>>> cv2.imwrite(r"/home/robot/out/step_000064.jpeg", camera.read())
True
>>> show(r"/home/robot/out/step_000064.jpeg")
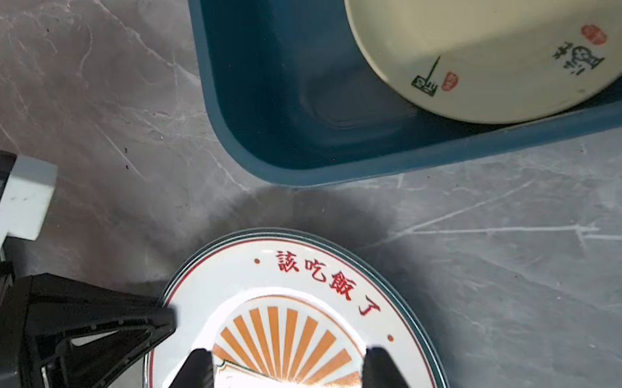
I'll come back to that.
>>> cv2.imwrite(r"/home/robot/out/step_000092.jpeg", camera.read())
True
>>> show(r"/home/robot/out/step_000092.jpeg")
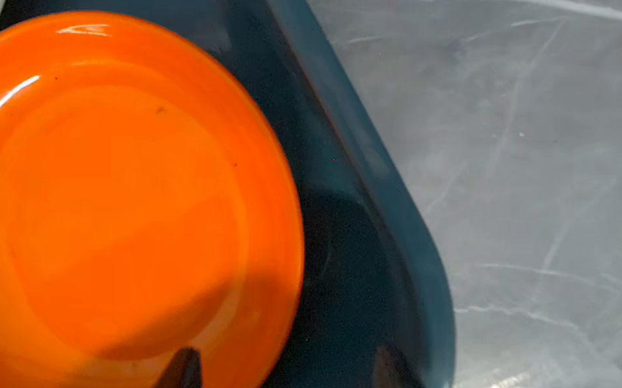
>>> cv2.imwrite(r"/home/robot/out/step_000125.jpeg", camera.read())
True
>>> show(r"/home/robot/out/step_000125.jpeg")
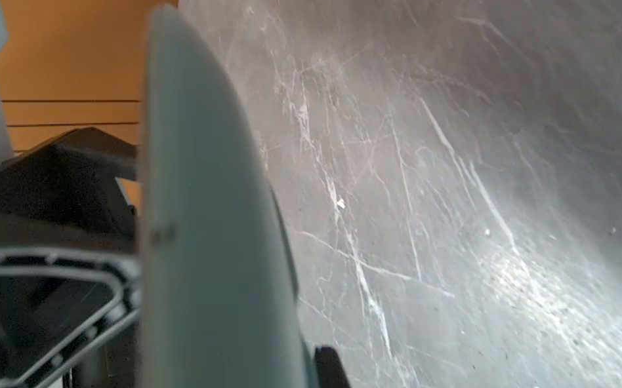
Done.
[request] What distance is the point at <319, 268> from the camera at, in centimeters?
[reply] approx. 31.9 centimeters
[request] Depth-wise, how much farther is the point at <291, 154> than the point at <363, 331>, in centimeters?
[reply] approx. 5.1 centimeters
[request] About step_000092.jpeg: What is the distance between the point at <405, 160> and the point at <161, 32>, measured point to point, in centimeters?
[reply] approx. 10.1 centimeters
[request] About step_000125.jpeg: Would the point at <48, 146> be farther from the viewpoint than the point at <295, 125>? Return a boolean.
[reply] false
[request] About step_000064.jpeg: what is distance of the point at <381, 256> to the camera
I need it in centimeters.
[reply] approx. 26.0 centimeters
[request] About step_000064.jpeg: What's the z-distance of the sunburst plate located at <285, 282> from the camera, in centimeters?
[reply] approx. 26.3 centimeters
